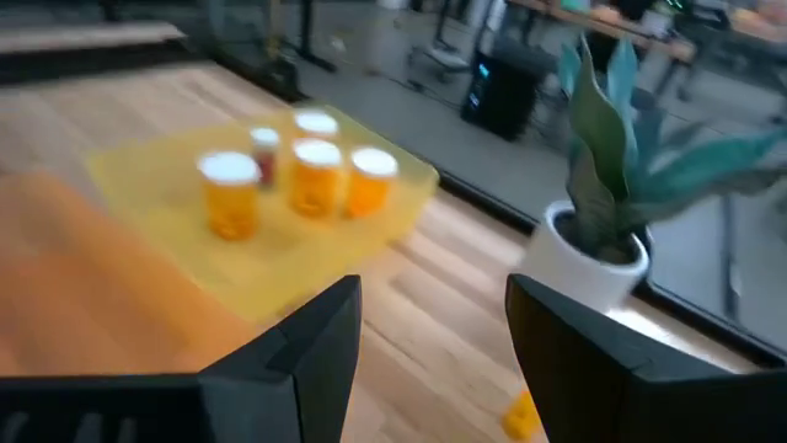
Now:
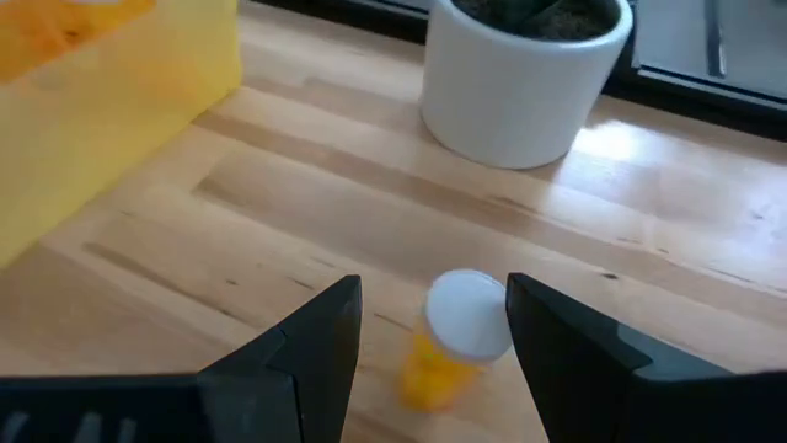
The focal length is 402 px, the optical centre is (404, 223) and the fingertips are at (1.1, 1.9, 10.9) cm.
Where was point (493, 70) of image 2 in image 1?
[570, 268]
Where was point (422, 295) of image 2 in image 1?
[518, 382]
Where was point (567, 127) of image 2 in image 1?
[604, 306]
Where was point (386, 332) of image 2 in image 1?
[495, 394]
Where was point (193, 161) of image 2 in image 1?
[387, 266]
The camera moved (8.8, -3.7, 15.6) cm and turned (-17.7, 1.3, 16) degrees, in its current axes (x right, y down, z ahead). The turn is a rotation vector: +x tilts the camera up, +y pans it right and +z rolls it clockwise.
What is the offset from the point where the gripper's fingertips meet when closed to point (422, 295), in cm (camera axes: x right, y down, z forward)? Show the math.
Match in image 1: (518, 382)
Lens distortion: small
Without the rotation = (518, 382) rotated by (17.7, -1.3, -16) degrees = (522, 218)
Disparity in x = 522 - 422 = 100 px
Pixels from centre = 522 - 404 = 118 px
Depth = (focal length * move right - pixels from centre * move ahead) / disparity = (402 * 8.8 - 118 * 15.6) / 100 = (3537.6 - 1840.8) / 100 = 1696.8 / 100 = 17.0 cm
Right of the camera = (x - centre x) * depth / focal length = (422 - 404) * 17.0 / 402 = 0.8 cm
Down from the camera = (y - centre y) * depth / focal length = (295 - 223) * 17.0 / 402 = 3.0 cm
Offset = (right, down, depth) - fingertips = (0.8, 3.0, 17.0) - (1.1, 1.9, 10.9) = (-0.3, 1.1, 6.1) cm
Between the fingers? no
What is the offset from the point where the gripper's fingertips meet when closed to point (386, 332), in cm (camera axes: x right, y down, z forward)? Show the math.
Match in image 1: (495, 394)
Lens distortion: small
Without the rotation = (495, 394) rotated by (17.7, -1.3, -16) degrees = (504, 234)
Disparity in x = 504 - 386 = 118 px
Pixels from centre = 504 - 404 = 100 px
Depth = (focal length * move right - pixels from centre * move ahead) / disparity = (402 * 8.8 - 100 * 15.6) / 118 = (3537.6 - 1560) / 118 = 1977.6 / 118 = 16.8 cm
Right of the camera = (x - centre x) * depth / focal length = (386 - 404) * 16.8 / 402 = -0.8 cm
Down from the camera = (y - centre y) * depth / focal length = (332 - 223) * 16.8 / 402 = 4.6 cm
Offset = (right, down, depth) - fingertips = (-0.8, 4.6, 16.8) - (1.1, 1.9, 10.9) = (-1.9, 2.7, 5.9) cm
Between the fingers? no
